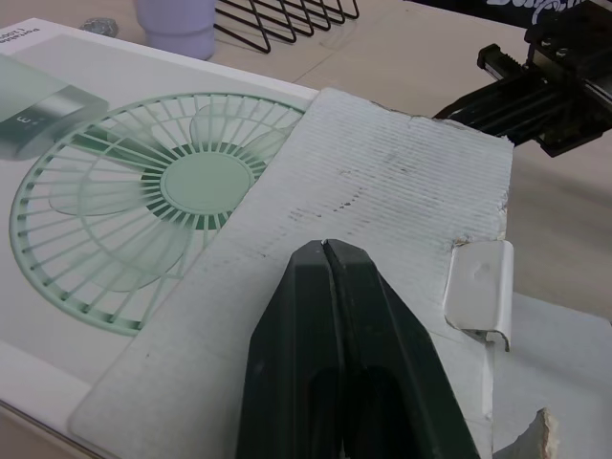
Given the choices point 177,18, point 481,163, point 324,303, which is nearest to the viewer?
point 324,303

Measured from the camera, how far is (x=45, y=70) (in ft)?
0.518

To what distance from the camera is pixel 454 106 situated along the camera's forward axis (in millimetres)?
180

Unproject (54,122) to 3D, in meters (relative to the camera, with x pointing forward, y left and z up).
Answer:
(0.134, 0.091, 0.037)

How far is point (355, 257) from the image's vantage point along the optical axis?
92 millimetres

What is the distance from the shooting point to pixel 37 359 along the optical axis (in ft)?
0.260

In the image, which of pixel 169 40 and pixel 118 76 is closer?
pixel 118 76

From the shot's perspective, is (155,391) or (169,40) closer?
(155,391)

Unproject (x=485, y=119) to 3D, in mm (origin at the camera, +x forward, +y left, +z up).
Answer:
(173, -83, 50)

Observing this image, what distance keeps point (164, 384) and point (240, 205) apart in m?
0.055

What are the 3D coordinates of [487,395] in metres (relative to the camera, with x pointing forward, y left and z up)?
(0.086, -0.042, -0.039)

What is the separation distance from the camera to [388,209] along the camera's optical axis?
12.0 centimetres

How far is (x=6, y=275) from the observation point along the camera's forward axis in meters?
0.094

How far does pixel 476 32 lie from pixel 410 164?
1.354 feet

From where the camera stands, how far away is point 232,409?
3.05 inches

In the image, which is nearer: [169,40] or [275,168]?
[275,168]

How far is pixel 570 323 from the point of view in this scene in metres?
0.185

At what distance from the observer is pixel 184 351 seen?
86 millimetres

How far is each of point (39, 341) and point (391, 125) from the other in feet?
0.430

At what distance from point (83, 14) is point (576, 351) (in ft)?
1.581

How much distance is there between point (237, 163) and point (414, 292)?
69 mm

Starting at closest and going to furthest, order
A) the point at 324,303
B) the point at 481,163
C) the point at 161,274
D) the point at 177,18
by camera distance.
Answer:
the point at 324,303
the point at 161,274
the point at 481,163
the point at 177,18

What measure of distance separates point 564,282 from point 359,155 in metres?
0.150
